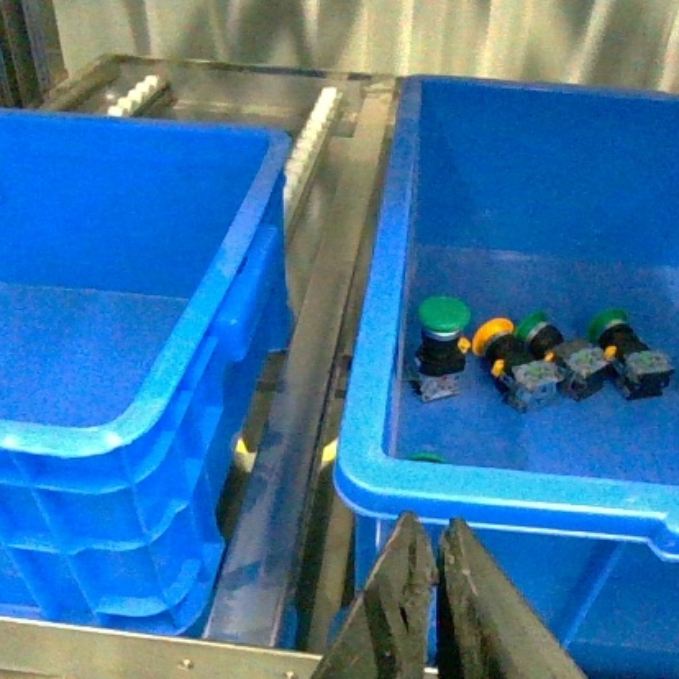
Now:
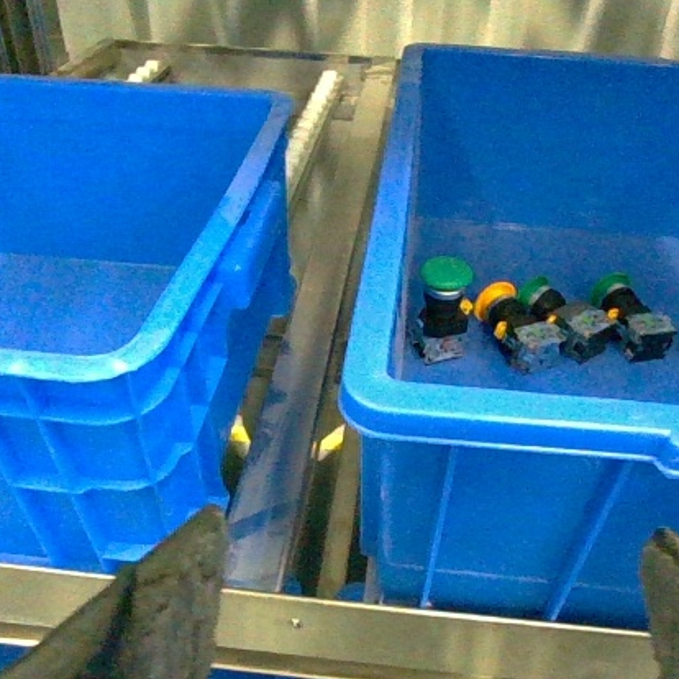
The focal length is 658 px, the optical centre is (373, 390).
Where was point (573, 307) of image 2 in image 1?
[570, 345]
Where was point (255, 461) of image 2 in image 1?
[249, 508]
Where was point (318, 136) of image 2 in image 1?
[318, 155]
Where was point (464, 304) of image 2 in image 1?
[462, 342]
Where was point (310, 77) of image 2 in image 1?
[310, 94]
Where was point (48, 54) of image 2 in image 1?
[47, 72]
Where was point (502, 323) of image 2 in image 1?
[500, 361]
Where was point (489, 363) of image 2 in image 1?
[486, 400]
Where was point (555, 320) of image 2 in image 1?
[552, 358]
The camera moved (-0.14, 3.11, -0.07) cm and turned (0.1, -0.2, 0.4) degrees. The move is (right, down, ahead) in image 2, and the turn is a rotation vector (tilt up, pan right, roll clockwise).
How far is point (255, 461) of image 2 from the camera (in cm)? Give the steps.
Same point in image 1: (249, 508)
Lens distortion: small
Corrected for the turn = (249, 508) rotated by (-0.1, 0.2, -0.4) degrees = (252, 510)
Parallax in y = 510 - 461 = 49 px
Pixels from centre = 510 - 390 = 120 px
Depth = (focal length · move down - pixels from centre · move ahead) / parallax = (658 · 3.11 - 120 · (-0.07)) / 49 = (2046.38 - (-8.4)) / 49 = 2054.78 / 49 = 41.9 cm
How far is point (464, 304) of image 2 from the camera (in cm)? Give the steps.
Same point in image 1: (462, 342)
Lens distortion: small
Corrected for the turn = (462, 342) rotated by (-0.1, 0.2, -0.4) degrees = (464, 343)
Parallax in y = 343 - 304 = 39 px
Pixels from centre = 343 - 390 = -47 px
Depth = (focal length · move down - pixels from centre · move ahead) / parallax = (658 · 3.11 - (-47) · (-0.07)) / 39 = (2046.38 - 3.29) / 39 = 2043.09 / 39 = 52.4 cm
